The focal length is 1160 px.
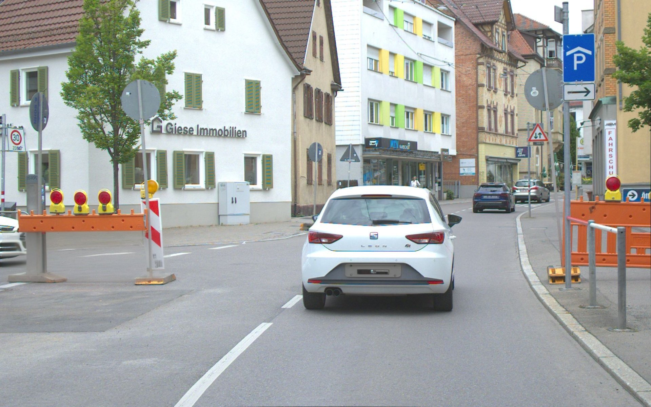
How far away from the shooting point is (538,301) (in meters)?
14.6

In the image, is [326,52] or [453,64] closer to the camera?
[326,52]

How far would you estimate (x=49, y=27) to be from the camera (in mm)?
35949

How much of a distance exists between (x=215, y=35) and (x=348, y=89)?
1751cm

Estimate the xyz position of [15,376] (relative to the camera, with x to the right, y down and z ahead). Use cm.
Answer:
(-239, 136, 903)

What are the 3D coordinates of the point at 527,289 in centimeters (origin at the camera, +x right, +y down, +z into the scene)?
(284, 125, 1614)

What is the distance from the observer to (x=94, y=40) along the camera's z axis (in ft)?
99.3

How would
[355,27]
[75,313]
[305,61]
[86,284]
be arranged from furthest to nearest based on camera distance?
[355,27] → [305,61] → [86,284] → [75,313]

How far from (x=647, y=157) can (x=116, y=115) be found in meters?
19.3

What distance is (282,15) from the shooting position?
48693 millimetres

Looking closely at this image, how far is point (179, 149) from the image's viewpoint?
36203mm

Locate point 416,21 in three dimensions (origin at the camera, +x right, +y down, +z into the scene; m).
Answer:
(5.79, -11.00, 72.18)

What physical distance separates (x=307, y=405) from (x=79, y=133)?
27.3m

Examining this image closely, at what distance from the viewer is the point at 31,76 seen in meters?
35.3

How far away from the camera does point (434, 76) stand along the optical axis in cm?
7522

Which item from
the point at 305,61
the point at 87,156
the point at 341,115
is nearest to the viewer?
the point at 87,156

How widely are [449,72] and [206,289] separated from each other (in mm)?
62920

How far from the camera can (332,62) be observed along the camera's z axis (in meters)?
51.6

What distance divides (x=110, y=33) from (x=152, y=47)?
1623 millimetres

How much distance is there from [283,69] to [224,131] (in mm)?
3823

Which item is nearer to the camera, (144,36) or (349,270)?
(349,270)

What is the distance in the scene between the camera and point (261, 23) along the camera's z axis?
129 feet

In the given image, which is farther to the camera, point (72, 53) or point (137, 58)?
point (72, 53)
